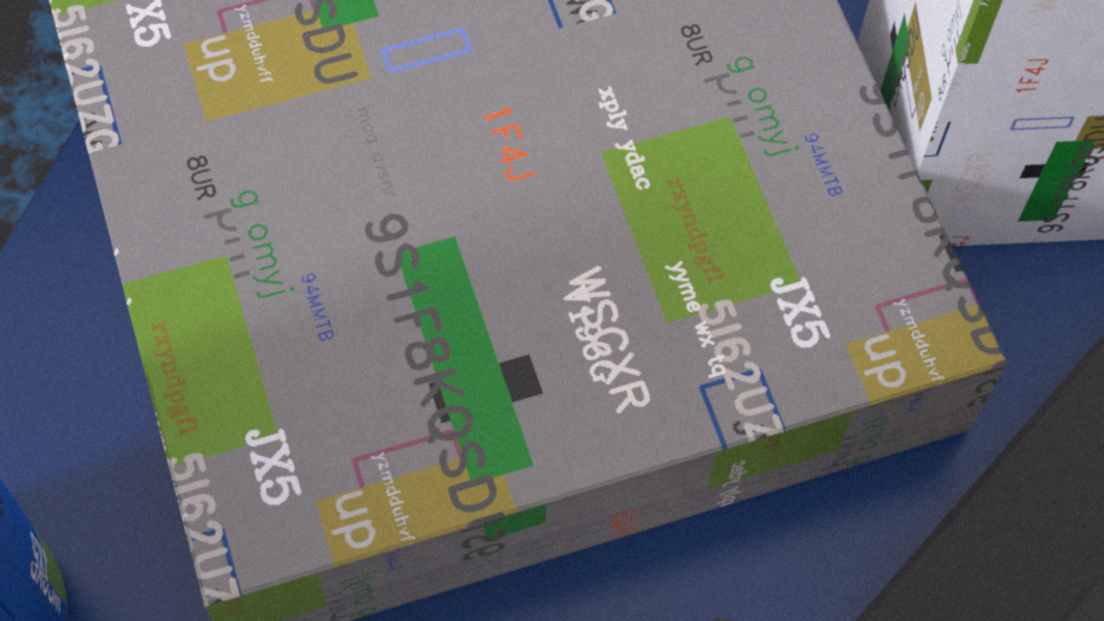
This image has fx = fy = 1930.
Q1. So how far away from us is the spot at (x=644, y=369) in this picture?
A. 31.1cm
B. 15.7cm
C. 43.8cm
D. 22.1cm
A1. C

Q2. What's the range from the camera to the spot at (x=877, y=258)?
A. 45.1cm
B. 70.6cm
C. 28.8cm
A2. A

Q3. I'd like the distance from the camera to the spot at (x=910, y=598).
A. 236.5cm
B. 135.7cm
C. 44.6cm
D. 77.8cm
A3. C

Q4. how far away is the spot at (x=1035, y=363) from the camera in this shot
A. 75.6cm
B. 48.6cm
A4. B

